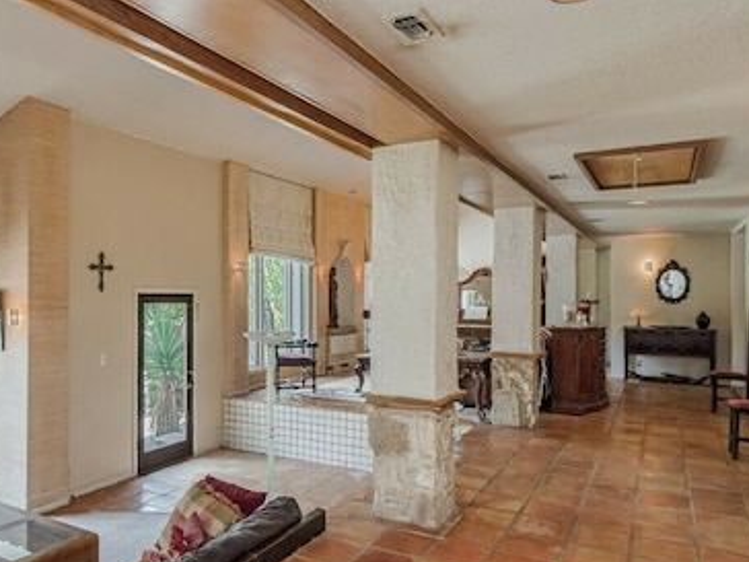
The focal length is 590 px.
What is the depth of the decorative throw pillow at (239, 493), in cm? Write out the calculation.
Edges: (204, 480), (266, 499)
Real size ≈ 36.2 cm
Size in pixels = √((266 − 204)² + (499 − 480)²) = 65 px
Depth = focal length × real size ÷ size in pixels = 590 × 36.2 ÷ 65 = 328.6 cm
